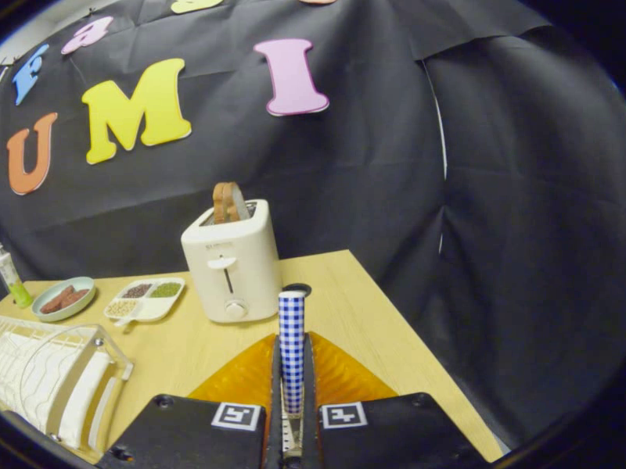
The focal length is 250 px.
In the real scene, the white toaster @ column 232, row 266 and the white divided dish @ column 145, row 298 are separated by 0.258 meters, point to point.
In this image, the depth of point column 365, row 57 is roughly 0.552 meters.
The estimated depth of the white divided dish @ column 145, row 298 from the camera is 0.397 meters.
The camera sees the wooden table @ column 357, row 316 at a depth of 0.349 meters.
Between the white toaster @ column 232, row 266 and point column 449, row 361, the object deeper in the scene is point column 449, row 361.
